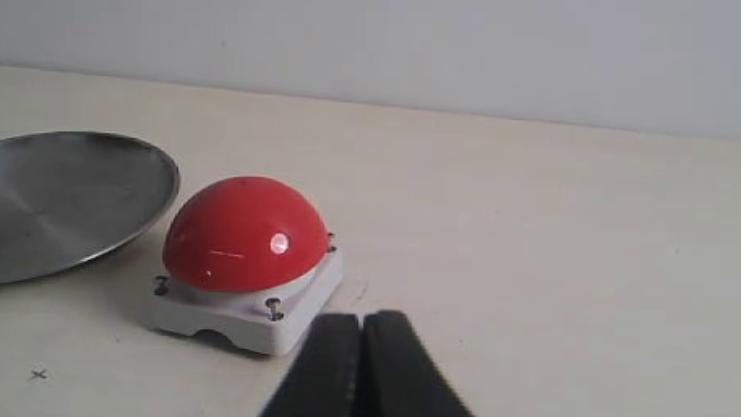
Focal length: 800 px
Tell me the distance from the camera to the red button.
About 16.1 inches.
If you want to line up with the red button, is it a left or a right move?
Left.
